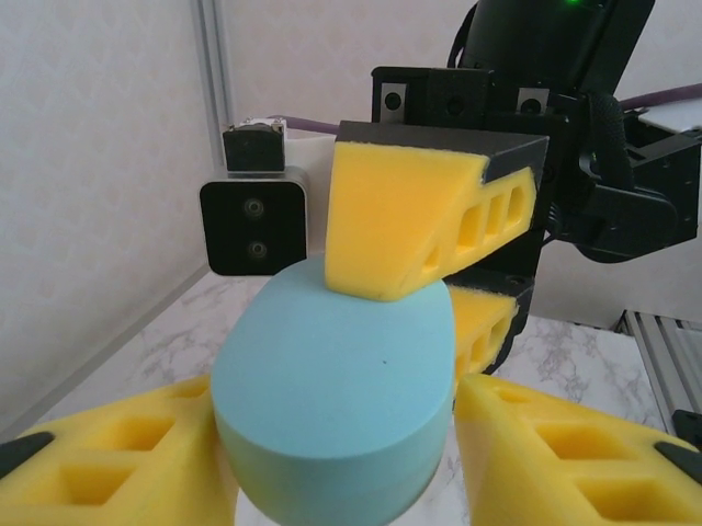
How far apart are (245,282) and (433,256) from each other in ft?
2.27

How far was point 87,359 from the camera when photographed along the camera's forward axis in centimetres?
59.4

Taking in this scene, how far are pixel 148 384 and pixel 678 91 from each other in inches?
23.36

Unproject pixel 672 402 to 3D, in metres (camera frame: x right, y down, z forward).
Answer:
(0.412, 0.179, 0.538)

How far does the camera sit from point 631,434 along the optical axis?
0.208 feet

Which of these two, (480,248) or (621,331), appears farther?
(621,331)

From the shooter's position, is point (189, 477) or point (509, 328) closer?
point (189, 477)

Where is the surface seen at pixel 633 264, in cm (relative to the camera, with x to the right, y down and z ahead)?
(44.5, 0.4, 66.2)

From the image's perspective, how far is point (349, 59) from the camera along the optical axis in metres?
0.65

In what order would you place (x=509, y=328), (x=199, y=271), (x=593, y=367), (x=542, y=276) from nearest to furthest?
(x=509, y=328)
(x=593, y=367)
(x=542, y=276)
(x=199, y=271)

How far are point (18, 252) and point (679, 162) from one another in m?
0.59

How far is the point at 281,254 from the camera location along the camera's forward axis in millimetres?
173

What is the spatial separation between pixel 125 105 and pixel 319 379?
2.060 feet

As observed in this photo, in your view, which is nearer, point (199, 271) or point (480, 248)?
point (480, 248)

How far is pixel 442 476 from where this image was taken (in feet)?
1.47

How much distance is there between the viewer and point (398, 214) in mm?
84

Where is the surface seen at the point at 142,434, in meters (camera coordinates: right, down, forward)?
(-0.033, 0.027, 0.067)

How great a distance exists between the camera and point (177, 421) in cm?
6.5

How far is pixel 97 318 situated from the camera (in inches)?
23.60

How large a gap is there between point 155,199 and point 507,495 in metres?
0.69

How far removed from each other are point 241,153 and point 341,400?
0.13 meters

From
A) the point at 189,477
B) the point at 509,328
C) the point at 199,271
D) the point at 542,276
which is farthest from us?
the point at 199,271

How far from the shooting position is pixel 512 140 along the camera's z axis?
0.324ft
